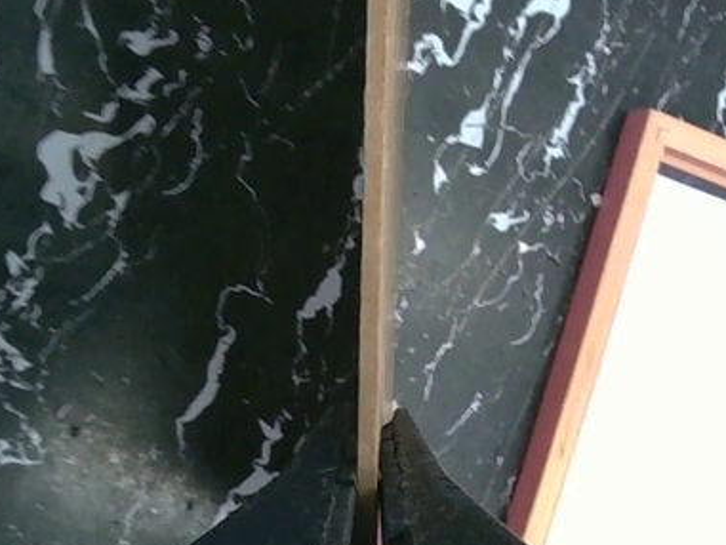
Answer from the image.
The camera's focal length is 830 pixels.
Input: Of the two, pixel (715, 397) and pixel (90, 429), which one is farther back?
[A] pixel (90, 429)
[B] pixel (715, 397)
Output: [B]
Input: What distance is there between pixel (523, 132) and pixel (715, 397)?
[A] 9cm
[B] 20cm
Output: [B]
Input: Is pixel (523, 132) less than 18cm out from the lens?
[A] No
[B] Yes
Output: [A]
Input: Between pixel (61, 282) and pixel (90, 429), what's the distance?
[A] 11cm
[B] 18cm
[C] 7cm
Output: [C]
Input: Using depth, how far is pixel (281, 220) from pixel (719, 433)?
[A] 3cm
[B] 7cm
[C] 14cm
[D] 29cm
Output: [D]
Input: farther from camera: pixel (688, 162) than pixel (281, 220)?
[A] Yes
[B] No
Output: [A]
